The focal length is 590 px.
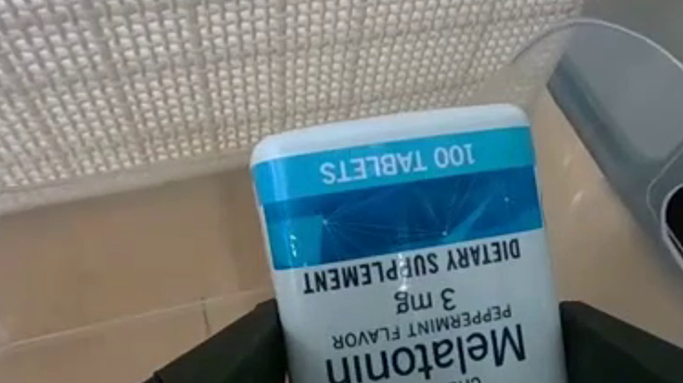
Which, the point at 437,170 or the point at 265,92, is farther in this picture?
the point at 265,92

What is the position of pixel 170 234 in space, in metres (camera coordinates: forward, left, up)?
(0.190, 0.054, -0.014)

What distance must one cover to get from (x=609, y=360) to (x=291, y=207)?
53 mm

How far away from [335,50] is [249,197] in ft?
0.19

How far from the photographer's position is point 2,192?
179 mm

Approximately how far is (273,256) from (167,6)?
7.7cm

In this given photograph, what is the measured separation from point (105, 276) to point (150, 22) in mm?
78

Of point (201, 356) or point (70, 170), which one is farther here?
point (70, 170)

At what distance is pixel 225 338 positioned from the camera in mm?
88

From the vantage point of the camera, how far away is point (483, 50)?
0.621ft

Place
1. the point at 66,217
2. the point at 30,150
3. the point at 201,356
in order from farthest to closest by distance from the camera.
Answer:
the point at 66,217
the point at 30,150
the point at 201,356

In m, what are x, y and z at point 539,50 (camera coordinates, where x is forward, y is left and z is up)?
(0.198, -0.067, 0.048)

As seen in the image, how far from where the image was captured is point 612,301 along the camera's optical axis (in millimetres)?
181

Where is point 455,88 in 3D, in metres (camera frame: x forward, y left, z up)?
(0.202, -0.039, 0.035)

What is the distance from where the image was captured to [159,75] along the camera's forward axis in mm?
160

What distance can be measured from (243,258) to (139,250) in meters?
0.03

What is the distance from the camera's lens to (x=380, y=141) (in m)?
0.09

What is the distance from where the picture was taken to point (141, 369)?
0.16 meters

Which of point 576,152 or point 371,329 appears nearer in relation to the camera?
point 371,329

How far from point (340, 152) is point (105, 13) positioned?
0.08m

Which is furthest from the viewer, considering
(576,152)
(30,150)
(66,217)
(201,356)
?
(576,152)

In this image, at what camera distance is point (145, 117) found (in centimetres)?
17.1

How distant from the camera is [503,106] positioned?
100mm
